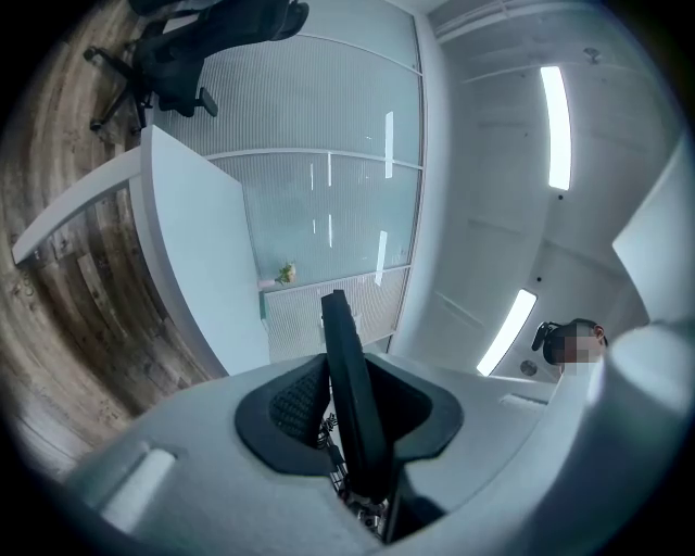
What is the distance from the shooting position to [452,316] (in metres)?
2.380

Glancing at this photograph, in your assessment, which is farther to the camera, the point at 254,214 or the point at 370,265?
the point at 370,265

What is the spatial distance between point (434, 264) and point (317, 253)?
6.208 ft

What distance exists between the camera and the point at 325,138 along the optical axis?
1.066 meters

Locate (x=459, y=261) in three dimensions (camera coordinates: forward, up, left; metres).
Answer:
(2.179, 0.244, -1.672)

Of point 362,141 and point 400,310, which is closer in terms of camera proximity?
point 362,141

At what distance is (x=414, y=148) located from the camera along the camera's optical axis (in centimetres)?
139.6

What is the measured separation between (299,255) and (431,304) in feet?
7.838

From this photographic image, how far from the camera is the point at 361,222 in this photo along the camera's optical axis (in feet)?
5.011

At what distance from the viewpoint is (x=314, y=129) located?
1004 mm

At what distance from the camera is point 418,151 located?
143.2 centimetres

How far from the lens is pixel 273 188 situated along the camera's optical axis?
109.0cm

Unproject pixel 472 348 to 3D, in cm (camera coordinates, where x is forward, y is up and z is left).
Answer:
(209.8, -111.5, -195.8)

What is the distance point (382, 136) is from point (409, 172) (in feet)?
1.561

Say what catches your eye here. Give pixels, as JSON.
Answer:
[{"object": "keyboard", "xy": [353, 396]}]

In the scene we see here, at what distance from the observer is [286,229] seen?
1.268 meters

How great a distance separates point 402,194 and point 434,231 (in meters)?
0.865

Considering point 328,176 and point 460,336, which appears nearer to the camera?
point 328,176
